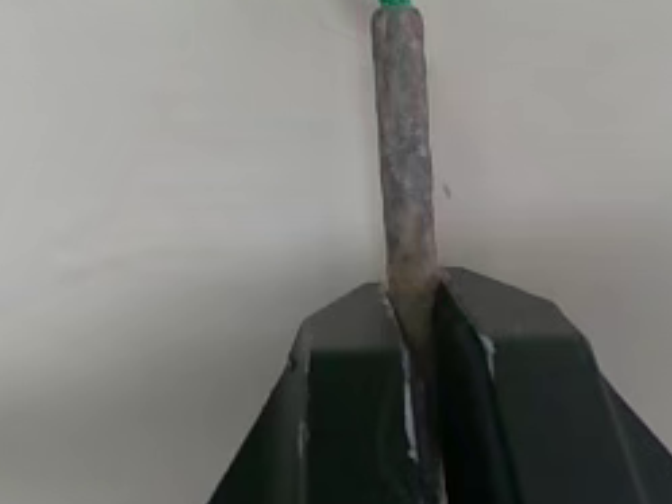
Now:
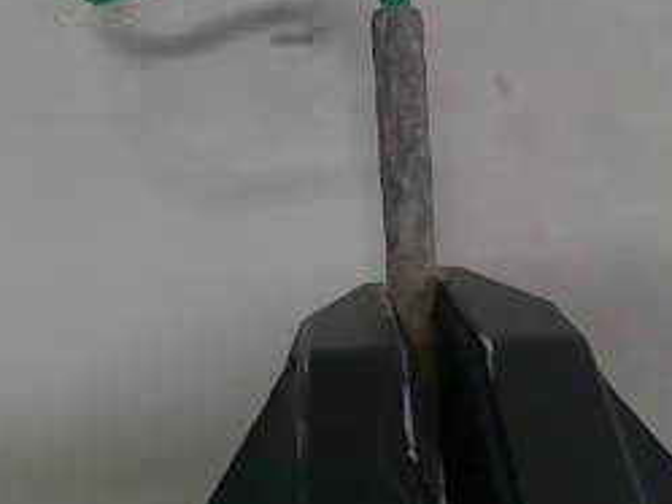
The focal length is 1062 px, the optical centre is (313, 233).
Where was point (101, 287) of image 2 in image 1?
out of view
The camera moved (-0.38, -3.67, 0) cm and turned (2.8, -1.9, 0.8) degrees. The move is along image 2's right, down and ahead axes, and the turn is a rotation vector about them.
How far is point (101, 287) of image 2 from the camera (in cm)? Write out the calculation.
In image 1: out of view, so can't triangulate
Estimated depth ≈ 11.1 cm
